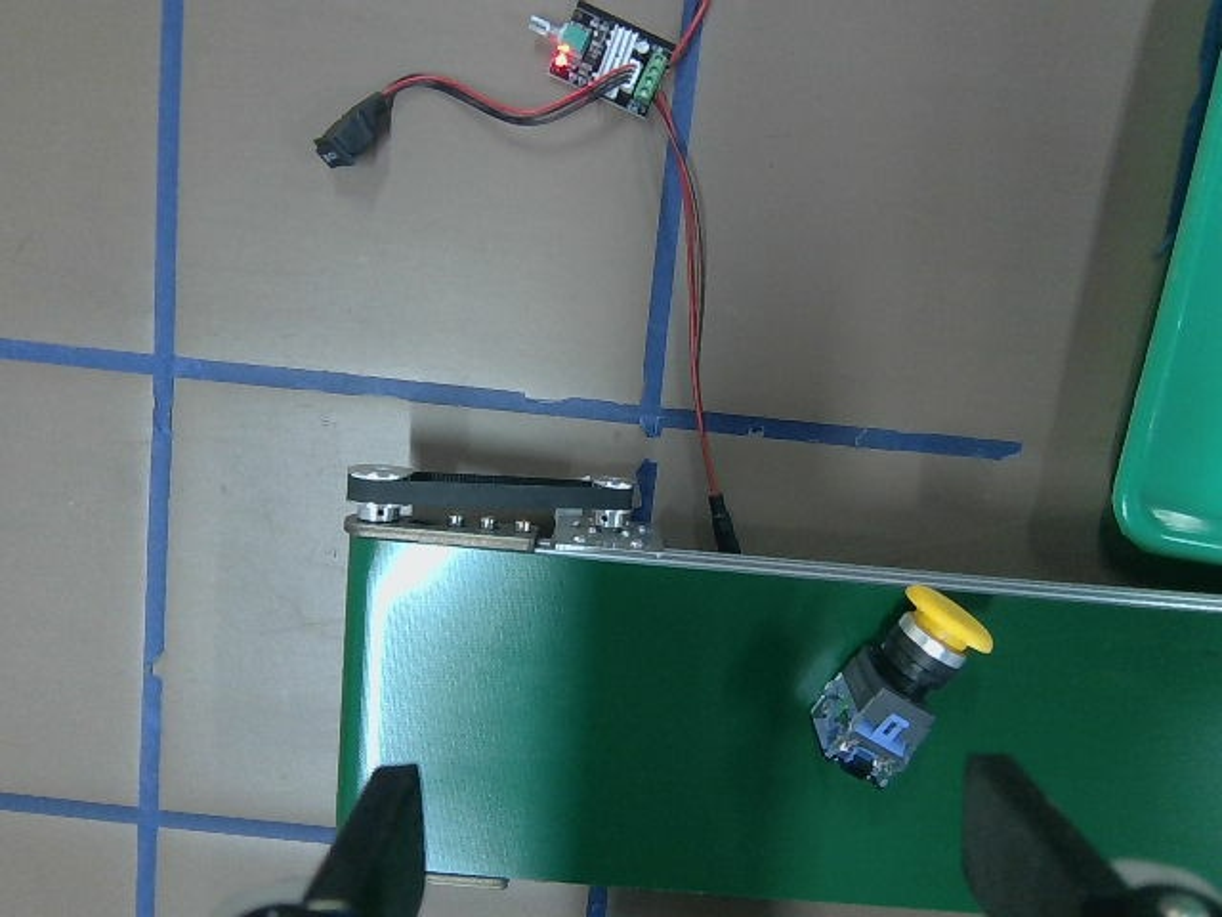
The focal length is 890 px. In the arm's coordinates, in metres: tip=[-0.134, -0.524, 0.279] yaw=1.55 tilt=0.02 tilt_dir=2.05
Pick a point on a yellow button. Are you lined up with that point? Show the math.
Yellow button: pixel (940, 616)
Going straight down, the gripper lands at: (640, 541)
Error right in the picture ~ 0.117 m
Error up in the picture ~ -0.026 m
Picture right, in the arm's axes = (cos(yaw), sin(yaw)) = (cos(1.55), sin(1.55)) = (0.021, 1.000)
Picture up, in the arm's axes = (-sin(yaw), cos(yaw)) = (-1.000, 0.021)
Move = error right * picture right + error up * picture up = 0.117 * (0.021, 1.000) + (-0.026) * (-1.000, 0.021) = (0.028, 0.116) m
Goal = tip + move = (-0.134, -0.524) + (0.028, 0.116) = (-0.106, -0.408) m
Length of the move = sqrt(0.028**2 + 0.116**2) = 0.119 m
Lined up (within 0.02 m)? 0.119 >= 0.02, so no
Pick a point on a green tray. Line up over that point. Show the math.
Green tray: pixel (1169, 482)
Going straight down, the gripper lands at: (640, 541)
Error right in the picture ~ 0.264 m
Error up in the picture ~ 0.012 m
Picture right, in the arm's axes = (cos(yaw), sin(yaw)) = (cos(1.55), sin(1.55)) = (0.021, 1.000)
Picture up, in the arm's axes = (-sin(yaw), cos(yaw)) = (-1.000, 0.021)
Move = error right * picture right + error up * picture up = 0.264 * (0.021, 1.000) + 0.012 * (-1.000, 0.021) = (-0.006, 0.264) m
Goal = tip + move = (-0.134, -0.524) + (-0.006, 0.264) = (-0.140, -0.260) m
Length of the move = sqrt((-0.006)**2 + 0.264**2) = 0.264 m
Already lined up (within 0.02 m)? 0.264 >= 0.02, so no
